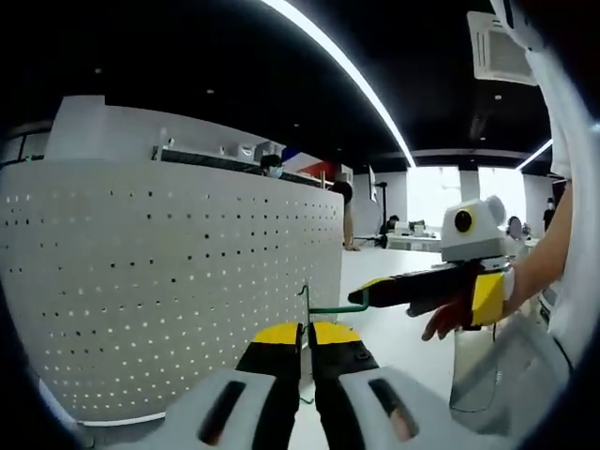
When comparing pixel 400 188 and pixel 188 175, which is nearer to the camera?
pixel 188 175

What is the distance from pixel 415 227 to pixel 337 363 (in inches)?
163.66

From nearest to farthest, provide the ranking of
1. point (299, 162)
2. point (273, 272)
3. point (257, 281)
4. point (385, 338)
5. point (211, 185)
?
1. point (211, 185)
2. point (257, 281)
3. point (273, 272)
4. point (385, 338)
5. point (299, 162)

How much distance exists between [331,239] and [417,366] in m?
0.37

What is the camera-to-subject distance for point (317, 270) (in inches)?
17.37

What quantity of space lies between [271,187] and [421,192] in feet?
18.77

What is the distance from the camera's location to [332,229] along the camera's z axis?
1.591ft

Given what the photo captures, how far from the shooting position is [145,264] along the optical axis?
0.564 ft

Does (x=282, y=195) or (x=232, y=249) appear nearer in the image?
(x=232, y=249)

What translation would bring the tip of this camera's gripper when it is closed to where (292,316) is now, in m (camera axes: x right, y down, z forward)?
(-0.019, 0.128, 0.255)

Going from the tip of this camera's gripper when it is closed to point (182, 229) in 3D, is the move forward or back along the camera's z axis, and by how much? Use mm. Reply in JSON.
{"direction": "forward", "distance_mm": 86}

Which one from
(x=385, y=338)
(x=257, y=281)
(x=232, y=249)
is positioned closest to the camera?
(x=232, y=249)

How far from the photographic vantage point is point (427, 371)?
10.59 inches

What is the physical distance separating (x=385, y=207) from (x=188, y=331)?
7.696 feet

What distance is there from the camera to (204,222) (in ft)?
0.77

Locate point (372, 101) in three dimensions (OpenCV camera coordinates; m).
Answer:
(0.918, -1.673, 2.099)

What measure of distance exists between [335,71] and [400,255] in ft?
7.47

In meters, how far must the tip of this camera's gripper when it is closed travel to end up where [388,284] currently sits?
0.09

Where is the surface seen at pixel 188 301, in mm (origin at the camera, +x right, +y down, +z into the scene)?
(-148, 94, 215)

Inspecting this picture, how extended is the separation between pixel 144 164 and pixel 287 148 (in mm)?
4099

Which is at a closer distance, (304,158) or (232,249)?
(232,249)

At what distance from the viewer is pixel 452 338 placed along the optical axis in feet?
1.16

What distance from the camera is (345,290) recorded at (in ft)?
2.69

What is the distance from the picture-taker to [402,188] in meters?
5.04

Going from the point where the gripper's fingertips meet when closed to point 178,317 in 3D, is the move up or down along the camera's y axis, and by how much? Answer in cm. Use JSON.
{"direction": "down", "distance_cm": 6.4}

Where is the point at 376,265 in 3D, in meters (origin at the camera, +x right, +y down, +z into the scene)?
(0.484, 0.241, 1.229)

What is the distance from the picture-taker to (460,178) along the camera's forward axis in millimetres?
4206
